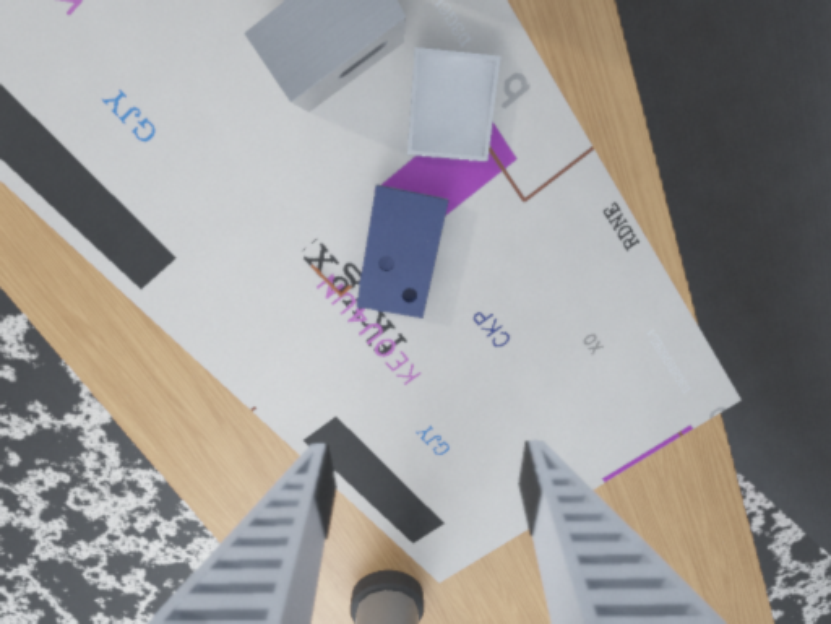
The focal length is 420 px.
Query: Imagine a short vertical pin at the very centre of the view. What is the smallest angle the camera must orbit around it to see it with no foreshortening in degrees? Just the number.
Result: 70
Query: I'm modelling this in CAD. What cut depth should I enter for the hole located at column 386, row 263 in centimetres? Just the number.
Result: 0.4
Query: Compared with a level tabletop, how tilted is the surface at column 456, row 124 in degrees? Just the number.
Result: 0
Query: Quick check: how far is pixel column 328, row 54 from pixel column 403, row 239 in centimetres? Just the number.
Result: 14.4
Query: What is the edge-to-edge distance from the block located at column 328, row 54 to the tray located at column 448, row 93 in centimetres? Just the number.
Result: 1.0
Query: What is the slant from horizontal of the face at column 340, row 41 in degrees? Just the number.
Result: 0
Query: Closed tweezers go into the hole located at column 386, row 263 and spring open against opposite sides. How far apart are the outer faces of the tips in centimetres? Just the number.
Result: 1.4
